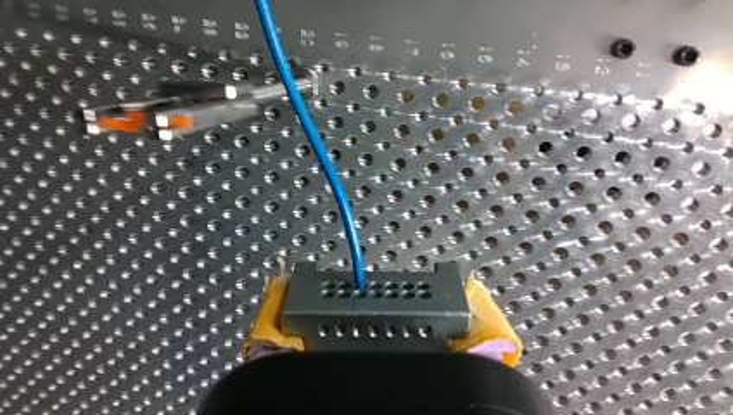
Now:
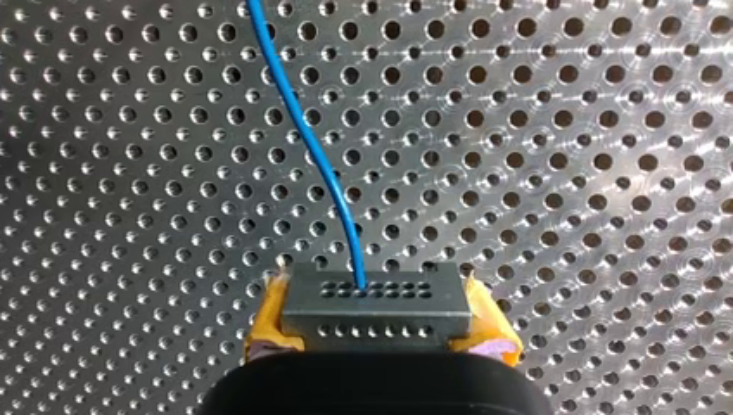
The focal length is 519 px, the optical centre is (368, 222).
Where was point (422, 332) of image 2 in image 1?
moved
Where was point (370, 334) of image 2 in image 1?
moved
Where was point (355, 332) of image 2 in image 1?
moved
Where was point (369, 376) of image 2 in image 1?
on the gripper
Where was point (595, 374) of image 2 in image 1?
out of view
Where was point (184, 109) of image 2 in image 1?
[153, 264]
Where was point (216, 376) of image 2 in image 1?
out of view
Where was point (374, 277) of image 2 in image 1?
on the gripper
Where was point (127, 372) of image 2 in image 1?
out of view
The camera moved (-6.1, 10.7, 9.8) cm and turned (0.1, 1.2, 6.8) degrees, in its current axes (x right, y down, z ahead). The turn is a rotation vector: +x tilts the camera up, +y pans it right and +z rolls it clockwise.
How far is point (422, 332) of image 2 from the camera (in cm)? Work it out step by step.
In image 1: it moved, so can't triangulate
Depth: about 11.6 cm
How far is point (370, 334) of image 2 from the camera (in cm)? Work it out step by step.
In image 1: it moved, so can't triangulate
Depth: about 11.5 cm
